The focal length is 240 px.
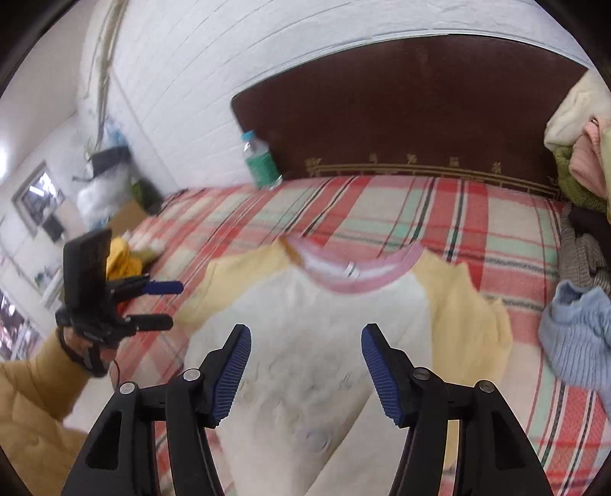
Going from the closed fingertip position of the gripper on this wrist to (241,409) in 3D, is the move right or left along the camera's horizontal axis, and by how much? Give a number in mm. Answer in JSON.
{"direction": "left", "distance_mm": 62}

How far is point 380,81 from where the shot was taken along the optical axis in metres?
0.27

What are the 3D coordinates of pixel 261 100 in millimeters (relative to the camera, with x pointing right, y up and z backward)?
(-94, 349, -393)

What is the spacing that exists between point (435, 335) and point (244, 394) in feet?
0.60

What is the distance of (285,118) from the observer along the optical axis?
1.321 feet

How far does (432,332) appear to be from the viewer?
175mm

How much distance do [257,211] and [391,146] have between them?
29.1cm

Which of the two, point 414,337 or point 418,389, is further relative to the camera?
point 414,337

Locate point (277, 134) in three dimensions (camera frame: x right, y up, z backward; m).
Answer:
(-0.064, 0.287, -0.446)

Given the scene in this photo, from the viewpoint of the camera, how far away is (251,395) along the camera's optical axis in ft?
0.64

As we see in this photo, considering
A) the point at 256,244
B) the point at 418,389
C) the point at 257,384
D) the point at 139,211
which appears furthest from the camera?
the point at 139,211

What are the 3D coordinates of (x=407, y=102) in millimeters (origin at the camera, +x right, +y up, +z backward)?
(159, 263, -279)

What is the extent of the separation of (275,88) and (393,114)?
0.761ft

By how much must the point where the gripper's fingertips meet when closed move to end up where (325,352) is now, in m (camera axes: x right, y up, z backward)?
(0.015, -0.040, -0.075)

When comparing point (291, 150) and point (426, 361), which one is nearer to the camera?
point (426, 361)

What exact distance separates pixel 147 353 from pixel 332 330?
0.31m

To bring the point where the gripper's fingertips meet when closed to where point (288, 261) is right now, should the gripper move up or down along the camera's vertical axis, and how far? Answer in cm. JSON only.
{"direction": "up", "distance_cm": 4.5}

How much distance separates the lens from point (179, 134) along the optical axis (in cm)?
63.8

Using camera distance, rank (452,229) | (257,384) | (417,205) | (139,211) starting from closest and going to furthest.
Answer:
1. (257,384)
2. (452,229)
3. (417,205)
4. (139,211)

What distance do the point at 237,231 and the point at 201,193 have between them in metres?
0.45

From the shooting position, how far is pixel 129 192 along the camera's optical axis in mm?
1044

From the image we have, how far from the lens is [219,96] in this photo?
44.4 cm

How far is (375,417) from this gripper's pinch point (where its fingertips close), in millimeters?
91

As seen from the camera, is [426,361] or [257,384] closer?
[426,361]

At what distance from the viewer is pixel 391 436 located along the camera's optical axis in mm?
129

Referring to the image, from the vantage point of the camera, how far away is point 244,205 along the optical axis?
51.8cm

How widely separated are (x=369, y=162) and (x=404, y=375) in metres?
0.39
